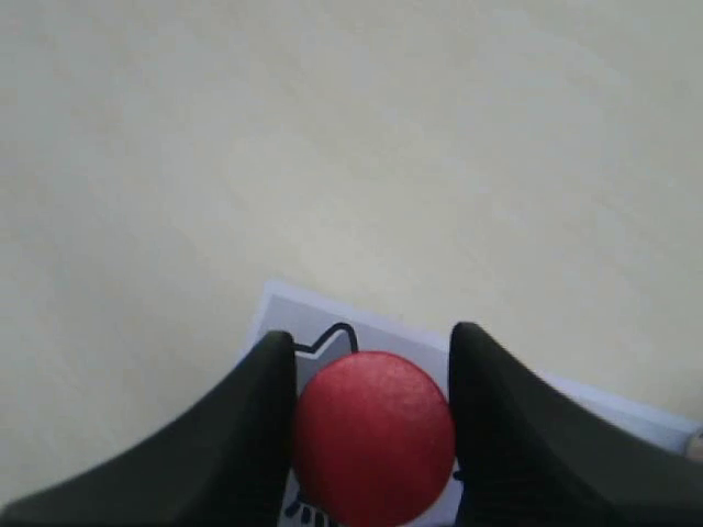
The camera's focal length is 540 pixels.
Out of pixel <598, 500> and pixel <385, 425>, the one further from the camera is pixel <385, 425>.
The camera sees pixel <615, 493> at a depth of 5.6 centimeters.
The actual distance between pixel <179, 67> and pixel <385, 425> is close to 16.8 centimeters.
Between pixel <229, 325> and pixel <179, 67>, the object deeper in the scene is pixel <179, 67>.
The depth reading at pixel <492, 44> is 20.5 centimeters.
